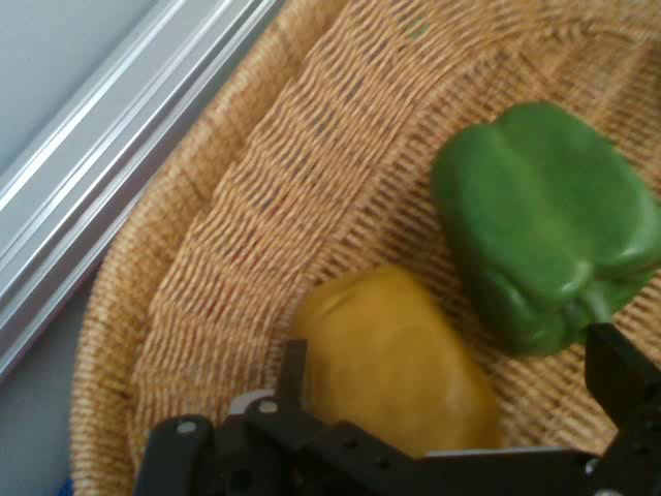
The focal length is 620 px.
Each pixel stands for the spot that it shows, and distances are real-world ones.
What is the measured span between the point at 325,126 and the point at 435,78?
56 mm

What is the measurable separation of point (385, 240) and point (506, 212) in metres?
0.07

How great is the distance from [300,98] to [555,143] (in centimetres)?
10.4

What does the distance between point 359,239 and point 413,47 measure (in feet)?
0.30

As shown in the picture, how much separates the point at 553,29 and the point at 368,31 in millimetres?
87

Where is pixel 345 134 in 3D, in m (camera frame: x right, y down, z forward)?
(0.006, -0.048, 0.264)

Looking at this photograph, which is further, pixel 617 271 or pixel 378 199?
pixel 378 199

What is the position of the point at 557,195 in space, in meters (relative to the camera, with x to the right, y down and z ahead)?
(0.070, -0.016, 0.196)

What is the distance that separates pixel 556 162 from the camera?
20.2 centimetres

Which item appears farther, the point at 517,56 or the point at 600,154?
the point at 517,56

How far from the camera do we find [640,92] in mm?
272

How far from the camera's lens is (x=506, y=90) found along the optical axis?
0.28m

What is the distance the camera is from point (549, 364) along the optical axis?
0.22 metres

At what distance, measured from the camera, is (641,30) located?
280 mm

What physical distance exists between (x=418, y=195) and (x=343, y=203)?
0.03 metres

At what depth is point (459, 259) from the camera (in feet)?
0.70

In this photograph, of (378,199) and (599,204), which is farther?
(378,199)

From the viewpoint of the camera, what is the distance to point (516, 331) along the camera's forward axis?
19.7cm

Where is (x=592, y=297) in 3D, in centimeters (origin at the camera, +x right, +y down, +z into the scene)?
(7.7, 1.5, 18.7)

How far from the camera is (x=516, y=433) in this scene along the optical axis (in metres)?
0.22

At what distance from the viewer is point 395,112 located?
0.27 meters
